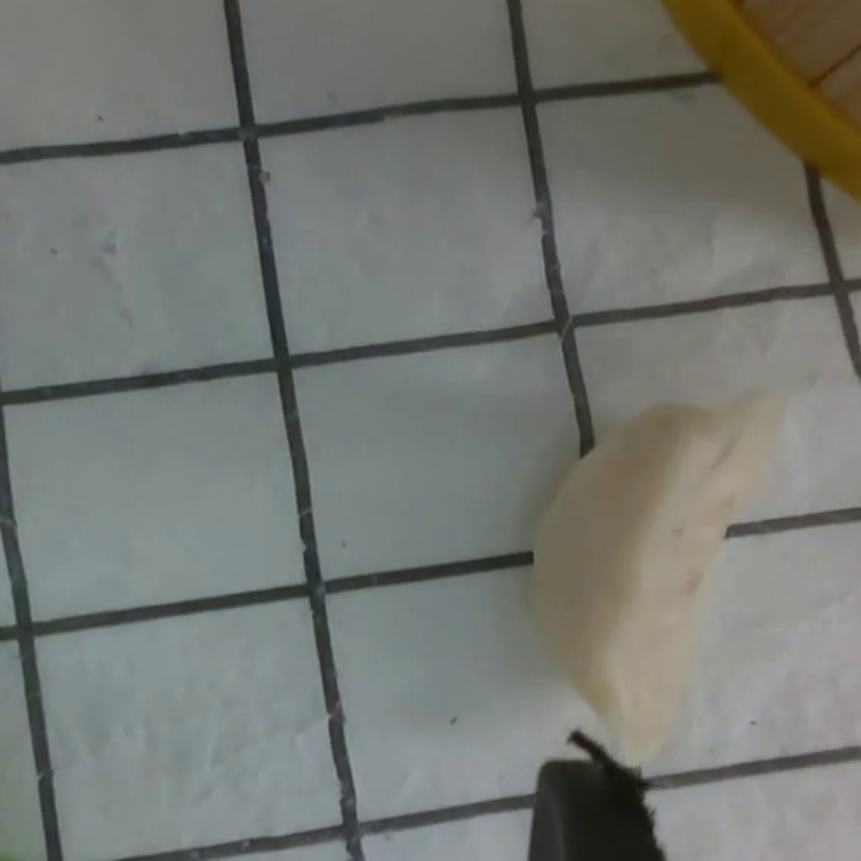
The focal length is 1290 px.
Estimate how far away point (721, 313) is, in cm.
22.7
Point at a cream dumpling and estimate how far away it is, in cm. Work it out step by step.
Position in the image: (645, 568)
Edge pixels: (539, 522), (711, 586)
Apparent size = sqrt((711 - 539)**2 + (586 - 522)**2) = 184 px
True size ~ 2.9 cm
Distance = focal length * true size / apparent size = 1290 * 2.9 / 184 = 20.3 cm
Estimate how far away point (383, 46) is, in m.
0.23
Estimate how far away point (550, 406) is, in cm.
22.2
